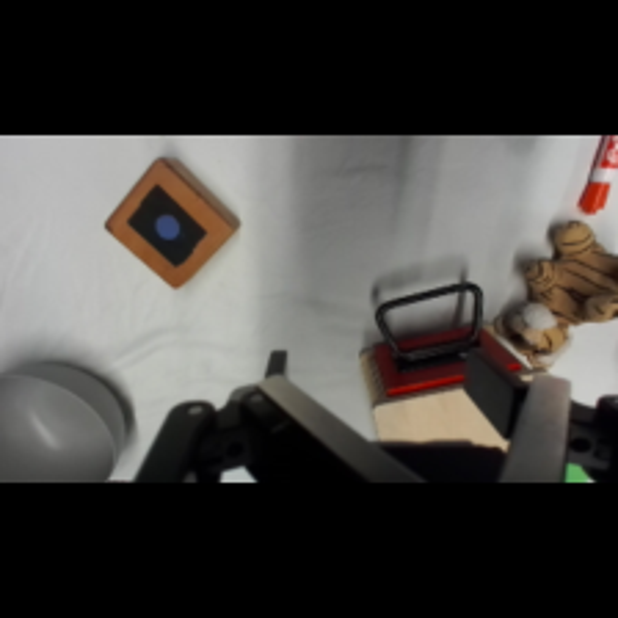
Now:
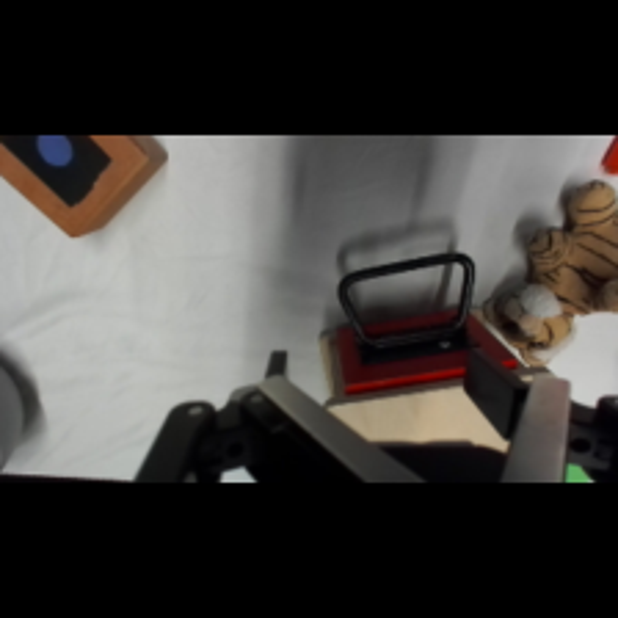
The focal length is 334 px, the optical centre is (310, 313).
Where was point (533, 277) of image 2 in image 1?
[533, 296]
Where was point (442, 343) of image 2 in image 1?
[461, 353]
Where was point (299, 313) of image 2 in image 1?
[342, 335]
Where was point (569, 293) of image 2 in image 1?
[562, 308]
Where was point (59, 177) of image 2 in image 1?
[169, 247]
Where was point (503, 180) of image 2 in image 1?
[500, 223]
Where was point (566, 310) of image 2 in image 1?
[561, 322]
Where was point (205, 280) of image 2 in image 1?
[267, 313]
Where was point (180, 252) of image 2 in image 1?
[249, 293]
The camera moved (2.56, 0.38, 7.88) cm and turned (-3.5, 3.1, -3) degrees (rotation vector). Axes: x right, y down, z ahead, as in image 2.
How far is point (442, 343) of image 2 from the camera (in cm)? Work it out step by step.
Match in image 1: (461, 353)
Lens distortion: small
With the camera's turn undone = (461, 353) rotated by (3.5, -3.1, 3) degrees = (437, 339)
Parallax in x = 437 - 442 = -5 px, too small to triangulate
Estimated depth ≈ 26.3 cm
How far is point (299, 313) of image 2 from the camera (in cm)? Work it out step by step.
Match in image 1: (342, 335)
Lens distortion: small
With the camera's turn undone = (342, 335) rotated by (3.5, -3.1, 3) degrees = (323, 316)
Parallax in x = 323 - 299 = 24 px
Pixels from centre = 323 - 310 = 13 px
Depth = (focal length · move right - pixels from centre · move ahead) / parallax = (334 · 2.56 - 13 · 7.88) / 24 = (855.04 - 102.44) / 24 = 752.6 / 24 = 31.4 cm
